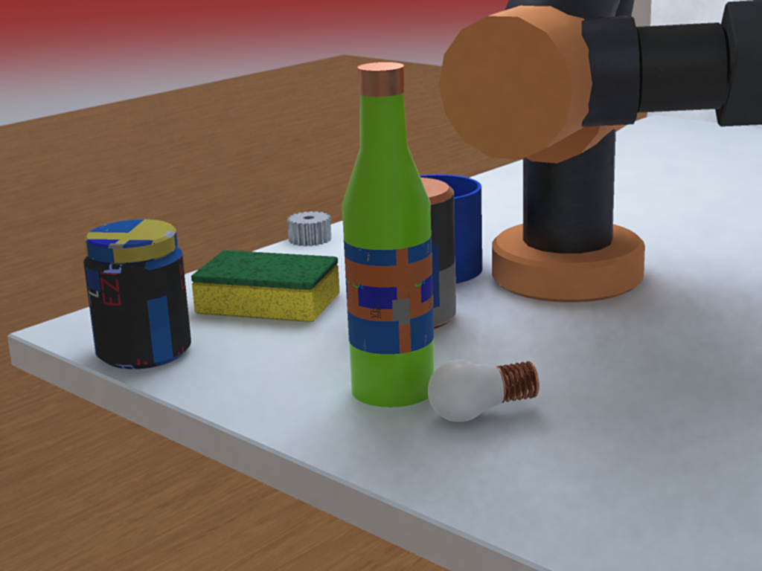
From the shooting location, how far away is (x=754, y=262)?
109.0 cm

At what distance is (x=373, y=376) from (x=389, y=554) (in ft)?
4.43

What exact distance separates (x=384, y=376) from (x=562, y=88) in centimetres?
23.0

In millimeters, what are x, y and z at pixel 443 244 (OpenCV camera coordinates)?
(49, -32, 947)

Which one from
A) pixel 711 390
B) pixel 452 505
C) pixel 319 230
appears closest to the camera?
pixel 452 505

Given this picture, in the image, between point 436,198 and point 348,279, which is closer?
point 348,279

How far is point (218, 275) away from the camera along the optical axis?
1.01 m

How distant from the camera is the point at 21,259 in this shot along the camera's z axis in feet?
12.35

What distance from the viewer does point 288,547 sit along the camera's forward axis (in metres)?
2.15

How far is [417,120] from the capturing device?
544.4 cm

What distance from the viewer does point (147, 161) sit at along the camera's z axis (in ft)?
16.09

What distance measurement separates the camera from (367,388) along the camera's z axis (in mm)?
839

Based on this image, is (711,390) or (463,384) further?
(711,390)

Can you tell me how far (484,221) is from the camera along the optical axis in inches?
48.69

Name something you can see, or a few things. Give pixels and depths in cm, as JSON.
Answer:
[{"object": "bulb", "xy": [479, 387], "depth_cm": 79.3}, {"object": "bottle", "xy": [388, 252], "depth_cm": 79.9}]

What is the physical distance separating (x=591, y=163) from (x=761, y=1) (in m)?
0.20

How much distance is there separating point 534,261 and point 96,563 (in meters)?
1.38

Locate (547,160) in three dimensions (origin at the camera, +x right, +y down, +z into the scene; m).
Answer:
(0.136, -0.102, 0.985)
